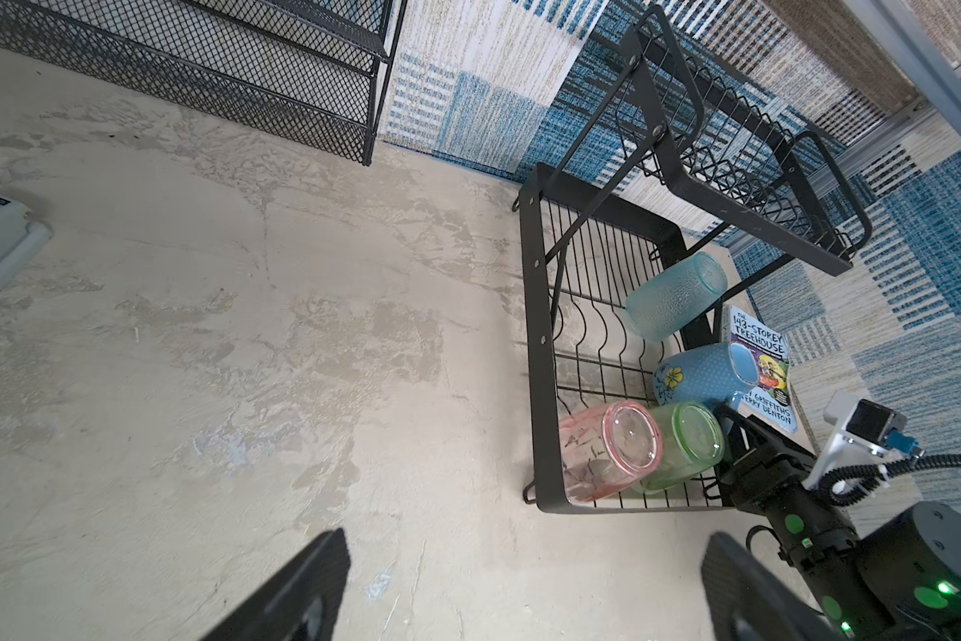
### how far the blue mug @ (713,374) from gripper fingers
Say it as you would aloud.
Forty-two centimetres.

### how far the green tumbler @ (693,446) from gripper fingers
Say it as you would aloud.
Thirty-two centimetres.

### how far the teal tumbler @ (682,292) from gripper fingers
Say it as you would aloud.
Forty-five centimetres.

